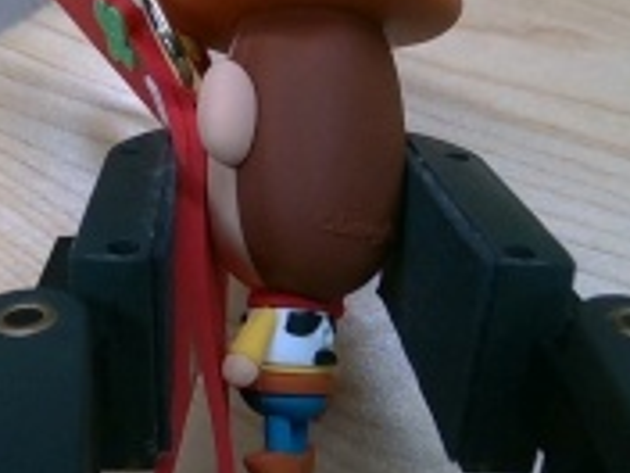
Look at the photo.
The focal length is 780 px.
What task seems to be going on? The gripper seems to be grasping or holding a small cowboy figure.
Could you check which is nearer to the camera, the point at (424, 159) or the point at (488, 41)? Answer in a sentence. The closer one is the point at (424, 159).
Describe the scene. A small cowboy figure with a big brown-haired head, an orange-brown hat, a yellow shirt, a cow-print vest and blue trousers is between two black gripper jaws. A red strap with a green design hangs beside it. Behind them is a light wood-grain surface.
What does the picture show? A small toy cowboy figure with a red strap sits between the black jaws of a gripper, above a light wood-grain surface.
